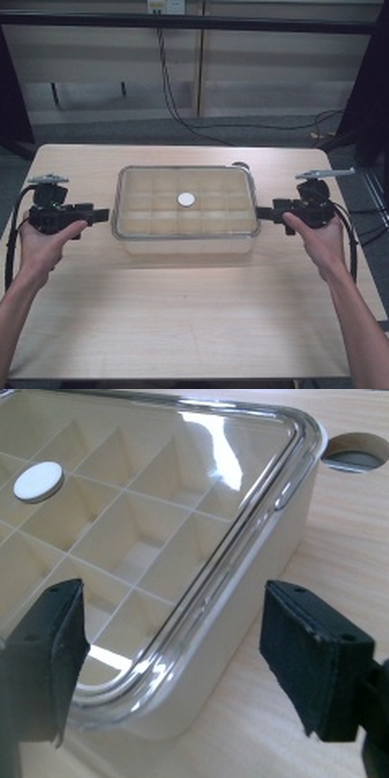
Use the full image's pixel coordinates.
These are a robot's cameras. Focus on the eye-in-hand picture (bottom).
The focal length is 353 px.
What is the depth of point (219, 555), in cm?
15.3
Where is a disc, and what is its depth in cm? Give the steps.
Position in the image: (38, 480)
Edges: (15, 493), (62, 470)
Size in pixels = sqrt((62 - 15)**2 + (493 - 470)**2) = 52 px
Real size ~ 3.3 cm
Distance from the camera = focal length * real size / size in pixels = 353 * 3.3 / 52 = 22.4 cm
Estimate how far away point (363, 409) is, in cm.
29.8
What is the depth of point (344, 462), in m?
0.30
